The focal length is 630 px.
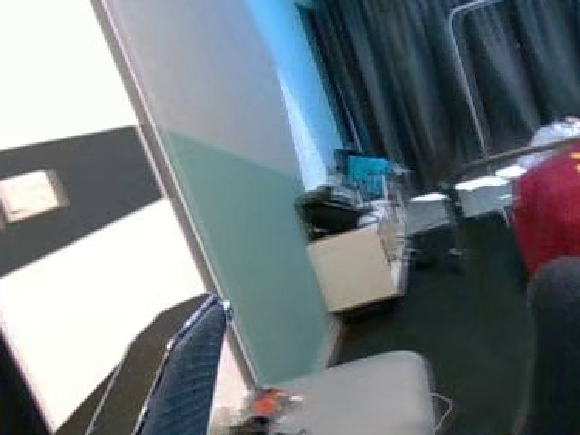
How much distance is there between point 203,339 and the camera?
0.331 feet

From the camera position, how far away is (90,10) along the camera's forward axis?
1.524m

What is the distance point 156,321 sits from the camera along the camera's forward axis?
114 mm

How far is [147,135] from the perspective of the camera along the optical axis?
5.220 ft

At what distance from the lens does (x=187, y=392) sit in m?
0.089

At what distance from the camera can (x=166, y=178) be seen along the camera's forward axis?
5.247 ft

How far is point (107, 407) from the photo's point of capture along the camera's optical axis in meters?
0.084

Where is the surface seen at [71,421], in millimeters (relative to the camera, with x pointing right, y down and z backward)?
(-30, 29, -91)

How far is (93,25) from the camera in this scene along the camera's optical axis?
1.518m

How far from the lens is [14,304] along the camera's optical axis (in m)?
1.045
